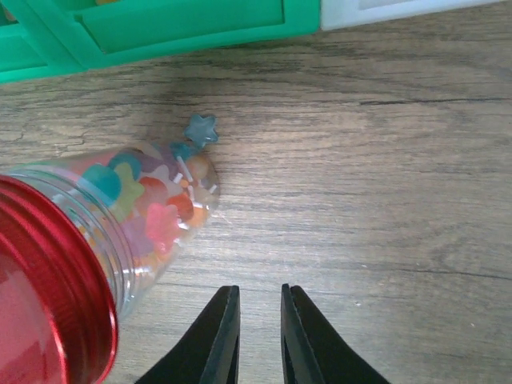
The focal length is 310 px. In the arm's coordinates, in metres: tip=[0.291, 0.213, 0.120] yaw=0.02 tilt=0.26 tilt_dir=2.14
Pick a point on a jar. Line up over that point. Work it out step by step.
Jar: pixel (94, 224)
Where the gripper would land: (282, 210)
Offset right in the picture ≈ -0.047 m
Offset up in the picture ≈ 0.026 m (measured in the arm's xy plane; from this camera angle, the point appears below the landing spot)
Picture right, in the arm's axes = (cos(yaw), sin(yaw)) = (cos(0.02), sin(0.02)) = (1.000, 0.020)
Picture up, in the arm's axes = (-sin(yaw), cos(yaw)) = (-0.020, 1.000)
Move = offset right × picture right + offset up × picture up = -0.047 × (1.000, 0.020) + 0.026 × (-0.020, 1.000) = (-0.048, 0.025) m
Target = tip + move = (0.291, 0.213) + (-0.048, 0.025) = (0.243, 0.238) m
Length of the move = √((-0.048)² + 0.025²) = 0.054 m
Lined up already (within 0.02 m)? 0.054 ≥ 0.02, so no
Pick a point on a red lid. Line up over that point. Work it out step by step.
Red lid: pixel (58, 311)
Where the gripper would land: (282, 210)
Offset right in the picture ≈ -0.040 m
Offset up in the picture ≈ 0.015 m (measured in the arm's xy plane; from this camera angle, the point appears below the landing spot)
Picture right, in the arm's axes = (cos(yaw), sin(yaw)) = (cos(0.02), sin(0.02)) = (1.000, 0.020)
Picture up, in the arm's axes = (-sin(yaw), cos(yaw)) = (-0.020, 1.000)
Move = offset right × picture right + offset up × picture up = -0.040 × (1.000, 0.020) + 0.015 × (-0.020, 1.000) = (-0.040, 0.014) m
Target = tip + move = (0.291, 0.213) + (-0.040, 0.014) = (0.251, 0.227) m
Length of the move = √((-0.040)² + 0.014²) = 0.042 m
Lined up already (within 0.02 m)? 0.042 ≥ 0.02, so no
